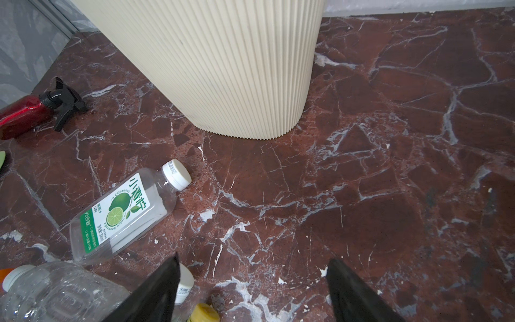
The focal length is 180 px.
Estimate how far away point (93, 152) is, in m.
0.33
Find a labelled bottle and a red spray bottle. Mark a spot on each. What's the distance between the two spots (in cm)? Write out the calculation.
Labelled bottle: at (126, 212), depth ≈ 22.7 cm
Red spray bottle: at (36, 114), depth ≈ 37.0 cm
Offset in the image plane ≈ 31.9 cm
Depth offset = 37.0 - 22.7 = 14.3 cm
Distance = √(offset in the image plane² + depth offset²) = √(31.9² + 14.3²) = 35.0 cm
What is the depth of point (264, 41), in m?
0.13
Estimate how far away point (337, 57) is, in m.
0.30
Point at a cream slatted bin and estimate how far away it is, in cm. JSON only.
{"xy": [224, 55], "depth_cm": 13.8}
